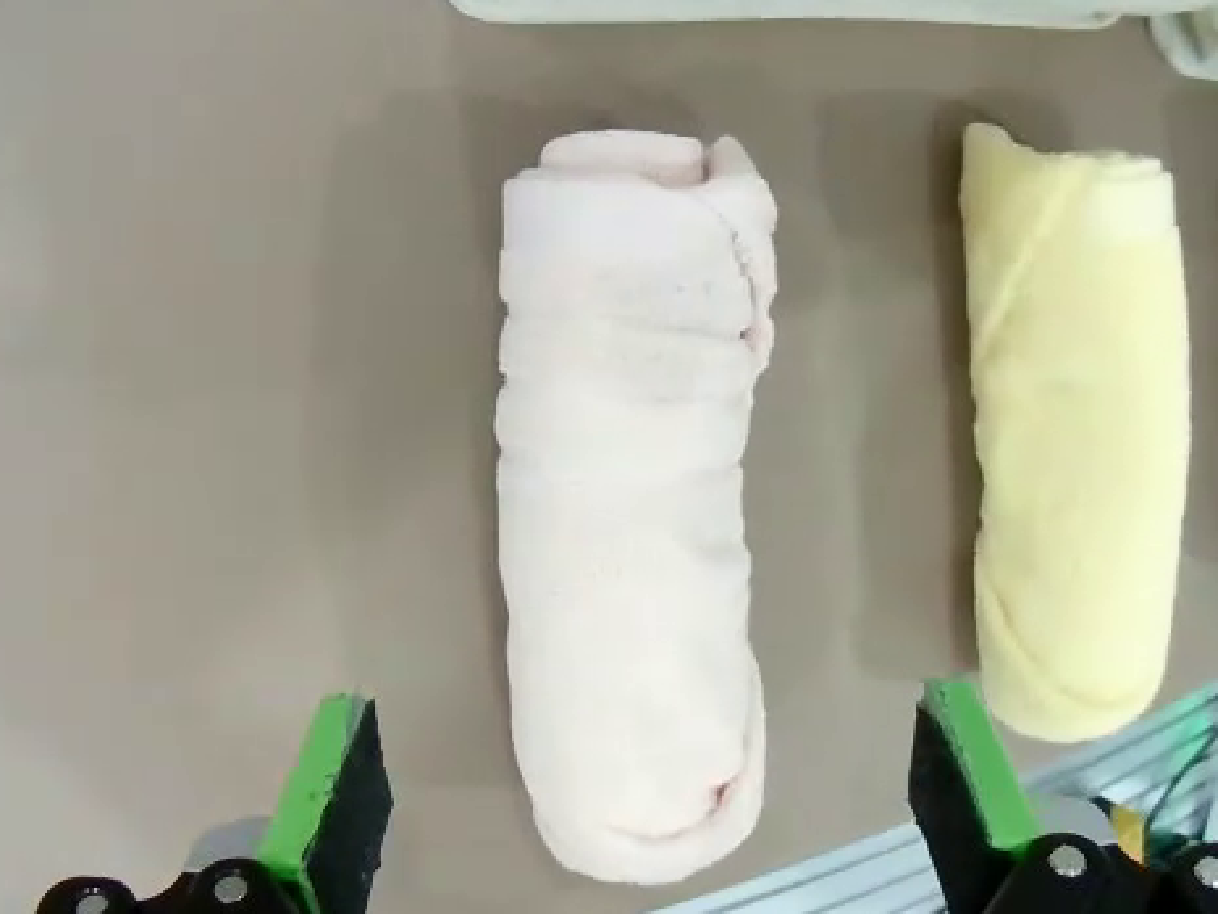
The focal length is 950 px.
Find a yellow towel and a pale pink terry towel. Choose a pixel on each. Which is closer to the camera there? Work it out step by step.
Yellow towel: pixel (1069, 235), depth: about 28.0 cm
Pale pink terry towel: pixel (639, 253), depth: about 23.0 cm
Comparison: 23.0 < 28.0
Closer: pale pink terry towel
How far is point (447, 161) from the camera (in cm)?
27.3
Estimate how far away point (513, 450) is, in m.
0.250
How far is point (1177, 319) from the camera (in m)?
0.293
